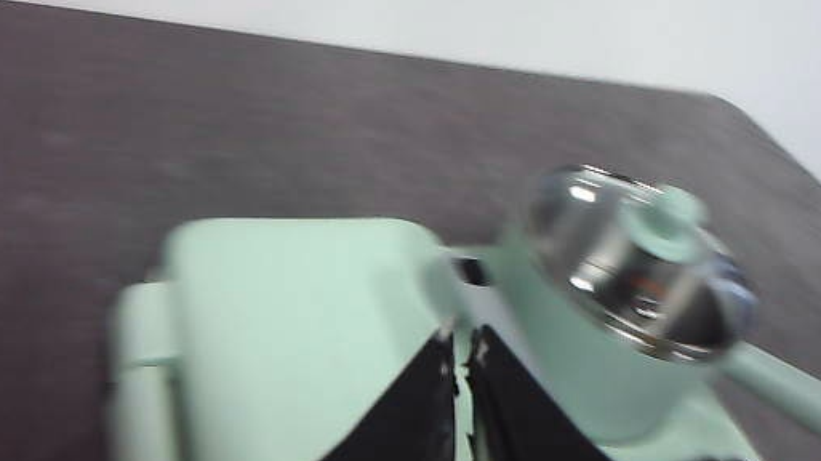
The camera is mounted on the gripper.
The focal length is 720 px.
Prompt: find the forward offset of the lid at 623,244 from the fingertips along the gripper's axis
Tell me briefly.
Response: Something like 276mm.

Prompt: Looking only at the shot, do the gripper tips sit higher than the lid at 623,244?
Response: No.

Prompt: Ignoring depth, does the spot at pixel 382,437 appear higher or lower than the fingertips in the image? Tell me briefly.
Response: The spot at pixel 382,437 is lower in the image.

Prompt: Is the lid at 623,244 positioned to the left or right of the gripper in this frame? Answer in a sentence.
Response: I'd say right.

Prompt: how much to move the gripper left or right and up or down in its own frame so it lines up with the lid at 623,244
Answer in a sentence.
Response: Shift 92mm to the right and 113mm down.

